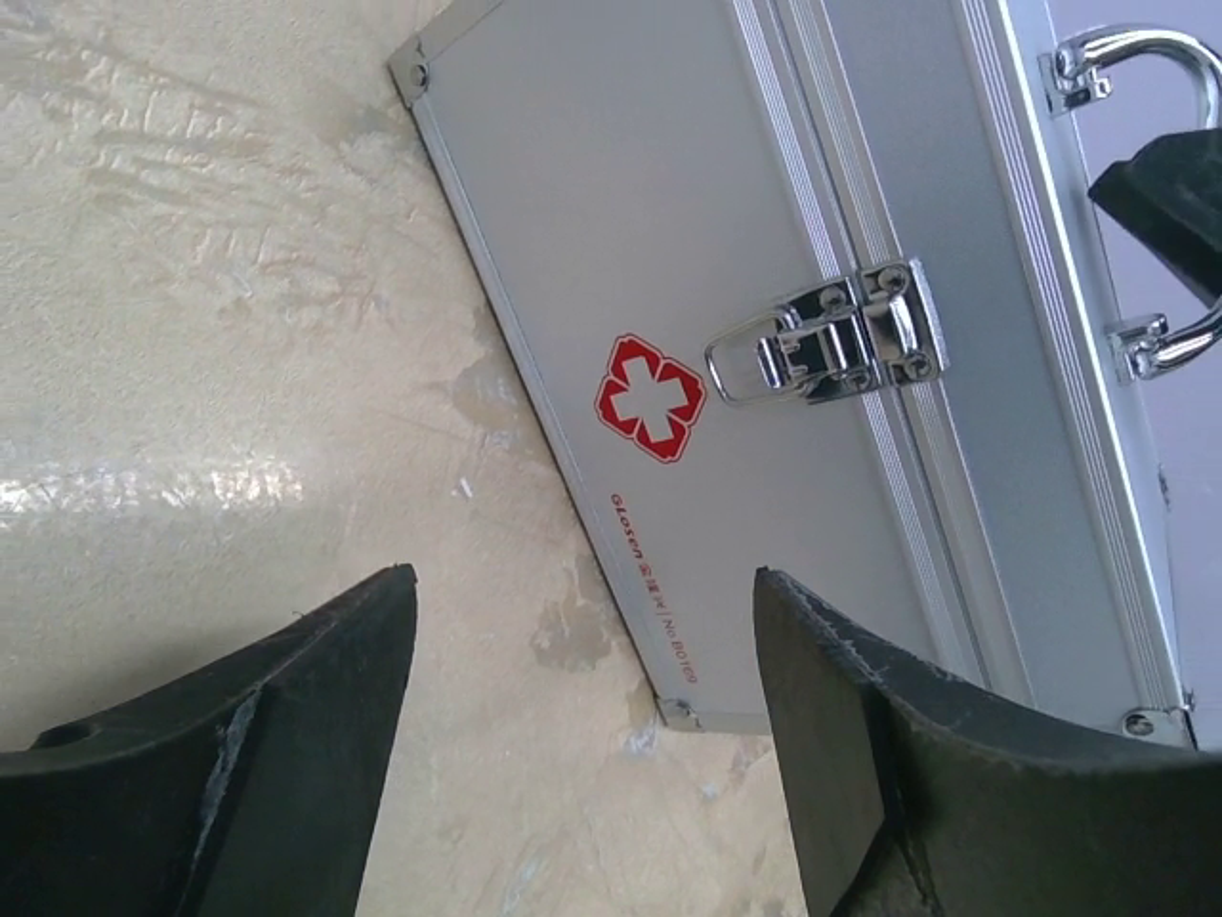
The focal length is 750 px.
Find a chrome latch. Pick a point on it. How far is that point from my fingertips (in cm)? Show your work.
Where the fingertips would meet: pixel (582, 587), depth ≈ 14.8 cm
Chrome latch: pixel (860, 335), depth ≈ 18.0 cm
Ahead = object depth - fingertip depth = 18.0 - 14.8 = 3.2 cm
Right of the fingertips ≈ 6.5 cm
Down from the fingertips ≈ -5.6 cm
Distance = sqrt(ahead^2 + right^2 + down^2) = sqrt(3.2^2 + 6.5^2 + (-5.6)^2) = 9.2 cm
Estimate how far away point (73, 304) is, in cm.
15.4
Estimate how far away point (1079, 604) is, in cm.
18.0
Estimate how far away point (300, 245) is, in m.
0.198
